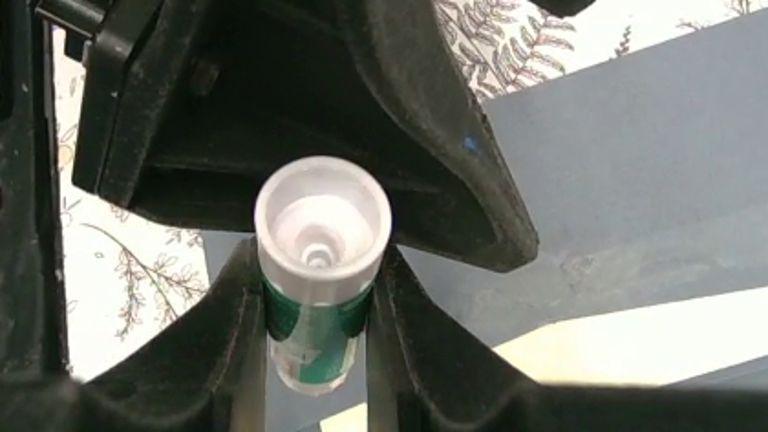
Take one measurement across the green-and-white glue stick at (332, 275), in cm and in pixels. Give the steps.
Physical span ≈ 1.7 cm
Endpoints: (262, 275), (375, 275)
Span in the image = 375 − 262 = 113 px
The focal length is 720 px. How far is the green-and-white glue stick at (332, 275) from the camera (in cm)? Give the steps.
Depth = focal length × physical span ÷ span in the image = 720 × 1.7 ÷ 113 = 10.8 cm
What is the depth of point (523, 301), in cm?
23.0
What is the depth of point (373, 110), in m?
0.108
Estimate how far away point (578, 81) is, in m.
0.255
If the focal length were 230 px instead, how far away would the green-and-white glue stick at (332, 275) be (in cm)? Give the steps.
Depth = focal length × physical span ÷ span in the image = 230 × 1.7 ÷ 113 = 3.5 cm
